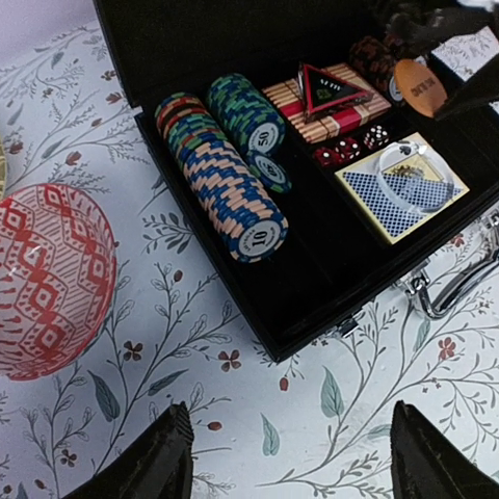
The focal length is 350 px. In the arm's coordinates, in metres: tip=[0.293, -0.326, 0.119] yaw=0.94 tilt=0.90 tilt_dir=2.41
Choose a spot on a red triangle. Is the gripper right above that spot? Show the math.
Red triangle: at (311, 77)
Going straight down, the gripper lands at: (268, 413)
Gap right in the image ≈ 0.026 m
Gap up in the image ≈ 0.244 m
Image right, in the arm's axes = (cos(yaw), sin(yaw)) = (cos(0.94), sin(0.94)) = (0.590, 0.808)
Image up, in the arm's axes = (-sin(yaw), cos(yaw)) = (-0.808, 0.590)
Move = gap right × image right + gap up × image up = 0.026 × (0.590, 0.808) + 0.244 × (-0.808, 0.590) = (-0.182, 0.165) m
New position = tip + move = (0.293, -0.326) + (-0.182, 0.165) = (0.111, -0.161) m
Length of the move = √((-0.182)² + 0.165²) = 0.246 m
Lined up (within 0.02 m)? 0.246 ≥ 0.02, so no
